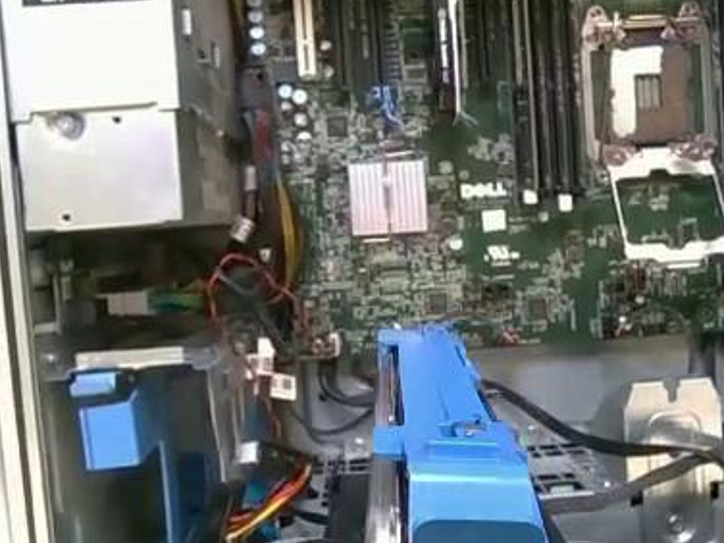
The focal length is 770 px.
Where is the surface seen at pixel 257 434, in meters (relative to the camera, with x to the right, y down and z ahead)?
(-0.053, 0.082, 0.387)

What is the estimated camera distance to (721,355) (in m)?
0.470

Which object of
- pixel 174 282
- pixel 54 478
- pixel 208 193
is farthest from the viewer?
pixel 174 282

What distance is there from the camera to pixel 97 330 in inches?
13.13

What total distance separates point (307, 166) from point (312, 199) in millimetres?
19

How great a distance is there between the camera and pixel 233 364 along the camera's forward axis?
1.200 ft

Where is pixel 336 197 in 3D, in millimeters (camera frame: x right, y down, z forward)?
(-15, -43, 448)

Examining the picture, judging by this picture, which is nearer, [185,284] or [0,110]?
[0,110]

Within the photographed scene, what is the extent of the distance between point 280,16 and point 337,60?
41 mm

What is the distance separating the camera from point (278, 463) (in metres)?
0.312

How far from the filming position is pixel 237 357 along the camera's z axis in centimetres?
37.7

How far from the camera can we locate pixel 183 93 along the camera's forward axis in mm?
307

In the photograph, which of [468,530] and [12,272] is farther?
[12,272]

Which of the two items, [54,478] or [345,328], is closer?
[54,478]

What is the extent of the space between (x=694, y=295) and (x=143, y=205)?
12.83 inches

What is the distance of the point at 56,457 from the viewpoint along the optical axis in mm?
327

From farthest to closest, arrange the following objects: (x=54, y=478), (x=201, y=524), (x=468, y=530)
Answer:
(x=54, y=478)
(x=201, y=524)
(x=468, y=530)

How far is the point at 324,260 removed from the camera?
17.70 inches

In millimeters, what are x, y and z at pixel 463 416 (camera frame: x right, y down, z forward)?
(17, 24, 126)

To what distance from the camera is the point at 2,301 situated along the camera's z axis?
0.301 meters

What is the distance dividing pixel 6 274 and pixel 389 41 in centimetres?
25.0

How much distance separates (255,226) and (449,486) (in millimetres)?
356

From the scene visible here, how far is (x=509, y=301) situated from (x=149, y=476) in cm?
22.3
